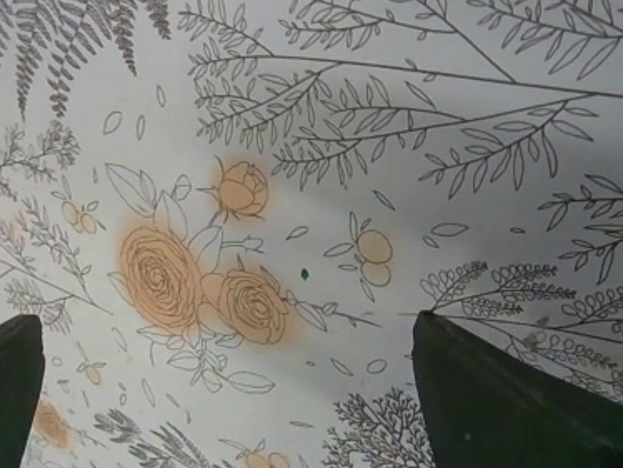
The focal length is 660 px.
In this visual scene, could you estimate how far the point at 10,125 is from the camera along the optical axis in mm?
247

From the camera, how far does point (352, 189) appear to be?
176 millimetres

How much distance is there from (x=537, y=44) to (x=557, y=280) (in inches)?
2.09

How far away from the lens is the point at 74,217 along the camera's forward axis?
0.245 m

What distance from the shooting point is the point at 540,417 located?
0.092 metres

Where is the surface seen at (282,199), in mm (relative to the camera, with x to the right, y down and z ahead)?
(-9, -10, 189)

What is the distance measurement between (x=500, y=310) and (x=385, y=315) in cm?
3.2

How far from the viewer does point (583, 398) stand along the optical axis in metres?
0.099

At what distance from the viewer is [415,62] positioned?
15.6 cm

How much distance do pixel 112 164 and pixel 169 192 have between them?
1.04 inches

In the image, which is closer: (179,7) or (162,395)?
(179,7)

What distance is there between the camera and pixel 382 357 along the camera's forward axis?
191mm

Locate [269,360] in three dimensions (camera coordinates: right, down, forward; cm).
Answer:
(-1.4, 4.2, 21.6)

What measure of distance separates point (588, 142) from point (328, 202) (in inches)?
2.60

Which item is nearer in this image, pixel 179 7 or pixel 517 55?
pixel 517 55

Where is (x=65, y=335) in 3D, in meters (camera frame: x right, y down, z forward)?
(-0.109, 0.045, 0.279)

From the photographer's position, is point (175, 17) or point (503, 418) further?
point (175, 17)

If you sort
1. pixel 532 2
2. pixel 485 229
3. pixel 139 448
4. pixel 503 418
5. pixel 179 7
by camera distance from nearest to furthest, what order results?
pixel 503 418 < pixel 532 2 < pixel 485 229 < pixel 179 7 < pixel 139 448

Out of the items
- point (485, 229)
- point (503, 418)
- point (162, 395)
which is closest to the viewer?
point (503, 418)

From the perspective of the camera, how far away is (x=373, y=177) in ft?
0.563

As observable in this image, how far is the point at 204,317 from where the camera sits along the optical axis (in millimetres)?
226

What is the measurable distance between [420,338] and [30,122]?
0.173 meters

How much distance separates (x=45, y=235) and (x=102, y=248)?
3.5cm
